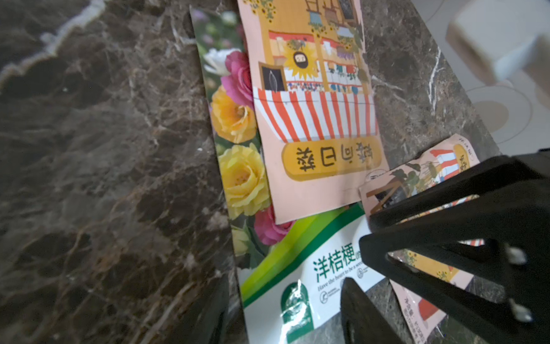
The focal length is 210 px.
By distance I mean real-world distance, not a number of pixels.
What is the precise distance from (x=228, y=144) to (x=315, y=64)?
3.41 inches

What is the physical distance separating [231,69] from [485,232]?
0.14 meters

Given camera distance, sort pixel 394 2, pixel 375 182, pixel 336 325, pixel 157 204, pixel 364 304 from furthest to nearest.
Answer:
pixel 394 2
pixel 375 182
pixel 336 325
pixel 157 204
pixel 364 304

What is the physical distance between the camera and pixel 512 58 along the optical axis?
0.241ft

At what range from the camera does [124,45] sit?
10.2 centimetres

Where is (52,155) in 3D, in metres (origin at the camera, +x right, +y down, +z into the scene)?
(-0.086, -0.006, 0.084)

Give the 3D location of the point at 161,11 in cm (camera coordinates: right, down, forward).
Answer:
(-5.9, -7.9, 11.2)

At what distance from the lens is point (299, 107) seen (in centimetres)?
13.7

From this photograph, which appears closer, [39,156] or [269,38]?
[39,156]

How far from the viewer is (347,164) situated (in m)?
0.15

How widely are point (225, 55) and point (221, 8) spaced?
3.1 cm

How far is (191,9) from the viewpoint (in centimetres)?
12.0

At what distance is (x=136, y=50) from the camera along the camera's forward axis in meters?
0.10

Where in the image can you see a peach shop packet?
[308,128]

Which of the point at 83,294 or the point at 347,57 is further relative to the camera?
the point at 347,57

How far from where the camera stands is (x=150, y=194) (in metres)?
0.10

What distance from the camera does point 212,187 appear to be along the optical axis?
0.354 feet

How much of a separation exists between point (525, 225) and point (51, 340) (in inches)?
6.53
